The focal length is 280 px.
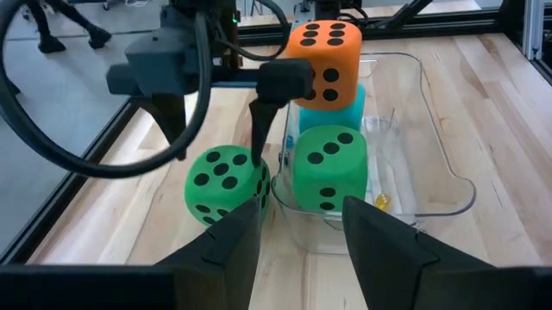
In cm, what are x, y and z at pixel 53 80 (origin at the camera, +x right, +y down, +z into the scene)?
(-225.2, -77.1, 275.9)

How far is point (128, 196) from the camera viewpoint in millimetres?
398

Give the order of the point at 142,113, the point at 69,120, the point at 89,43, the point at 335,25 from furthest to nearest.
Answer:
the point at 89,43
the point at 69,120
the point at 142,113
the point at 335,25

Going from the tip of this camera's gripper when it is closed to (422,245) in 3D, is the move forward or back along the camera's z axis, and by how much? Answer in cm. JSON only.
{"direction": "back", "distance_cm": 4.3}

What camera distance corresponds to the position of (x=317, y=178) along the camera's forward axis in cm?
28.2

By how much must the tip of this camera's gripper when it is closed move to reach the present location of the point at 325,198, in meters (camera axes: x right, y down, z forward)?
(0.041, 0.025, 0.192)

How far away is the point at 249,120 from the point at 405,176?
260 mm

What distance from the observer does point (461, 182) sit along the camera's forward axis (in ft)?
1.14

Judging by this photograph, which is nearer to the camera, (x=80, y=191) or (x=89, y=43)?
(x=80, y=191)

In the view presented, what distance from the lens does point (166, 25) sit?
22.6 cm

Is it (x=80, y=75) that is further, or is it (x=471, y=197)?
(x=80, y=75)

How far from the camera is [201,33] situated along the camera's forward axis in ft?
0.61

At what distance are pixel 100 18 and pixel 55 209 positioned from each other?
178.45 inches

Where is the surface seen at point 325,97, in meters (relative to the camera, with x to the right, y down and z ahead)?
(0.054, -0.068, 0.319)

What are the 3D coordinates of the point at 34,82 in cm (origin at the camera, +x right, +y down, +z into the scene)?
(-246.9, -76.2, 279.1)

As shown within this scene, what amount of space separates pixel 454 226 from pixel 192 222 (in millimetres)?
311

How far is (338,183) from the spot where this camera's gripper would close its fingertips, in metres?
0.18

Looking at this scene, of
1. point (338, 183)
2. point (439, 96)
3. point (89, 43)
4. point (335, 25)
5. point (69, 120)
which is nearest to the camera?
point (338, 183)

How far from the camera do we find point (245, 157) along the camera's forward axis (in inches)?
12.34

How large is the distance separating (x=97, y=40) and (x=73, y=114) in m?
1.50

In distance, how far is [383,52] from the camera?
0.58m

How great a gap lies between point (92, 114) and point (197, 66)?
2550 mm

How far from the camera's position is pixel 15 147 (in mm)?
2089

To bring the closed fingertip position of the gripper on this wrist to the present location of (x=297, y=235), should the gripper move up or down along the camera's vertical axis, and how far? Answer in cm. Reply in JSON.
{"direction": "down", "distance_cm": 7.1}

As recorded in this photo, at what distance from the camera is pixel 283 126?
461 millimetres

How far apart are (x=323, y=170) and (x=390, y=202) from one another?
118 mm

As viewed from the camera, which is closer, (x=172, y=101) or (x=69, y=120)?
(x=172, y=101)
